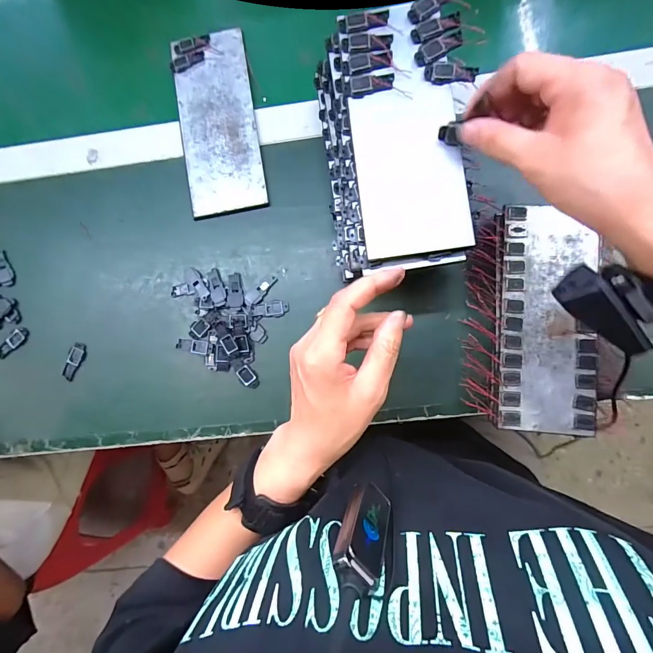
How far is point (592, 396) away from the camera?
31.3 cm

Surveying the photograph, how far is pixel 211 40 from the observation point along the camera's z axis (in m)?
0.395

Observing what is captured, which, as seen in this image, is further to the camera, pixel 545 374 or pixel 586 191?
pixel 545 374

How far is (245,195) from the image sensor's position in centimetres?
38.0

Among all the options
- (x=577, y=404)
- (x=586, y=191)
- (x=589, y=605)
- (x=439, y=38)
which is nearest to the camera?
(x=589, y=605)

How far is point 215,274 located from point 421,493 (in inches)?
10.93

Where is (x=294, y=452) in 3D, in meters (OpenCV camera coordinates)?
(-0.023, 0.091, 0.264)

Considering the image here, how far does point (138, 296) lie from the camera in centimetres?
38.4

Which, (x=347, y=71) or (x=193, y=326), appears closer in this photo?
(x=347, y=71)

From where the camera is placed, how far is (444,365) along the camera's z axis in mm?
362

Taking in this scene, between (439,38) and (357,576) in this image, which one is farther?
(439,38)

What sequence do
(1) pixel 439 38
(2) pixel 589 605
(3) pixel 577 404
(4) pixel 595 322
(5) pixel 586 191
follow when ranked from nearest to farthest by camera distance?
(2) pixel 589 605
(5) pixel 586 191
(4) pixel 595 322
(1) pixel 439 38
(3) pixel 577 404

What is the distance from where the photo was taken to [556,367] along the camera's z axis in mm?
321

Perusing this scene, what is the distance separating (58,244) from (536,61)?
17.76 inches

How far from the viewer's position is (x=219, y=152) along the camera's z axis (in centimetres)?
38.6

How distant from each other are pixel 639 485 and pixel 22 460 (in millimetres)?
1384

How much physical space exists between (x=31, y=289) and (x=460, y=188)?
17.41 inches

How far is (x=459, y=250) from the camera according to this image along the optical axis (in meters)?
0.284

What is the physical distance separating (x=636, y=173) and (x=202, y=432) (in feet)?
1.281

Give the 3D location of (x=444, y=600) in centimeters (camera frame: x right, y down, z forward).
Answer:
(6.1, 14.2, 19.1)

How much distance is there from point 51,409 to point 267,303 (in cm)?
25.0

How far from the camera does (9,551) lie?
562 mm

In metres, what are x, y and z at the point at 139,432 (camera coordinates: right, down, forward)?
(-0.194, 0.110, 0.380)
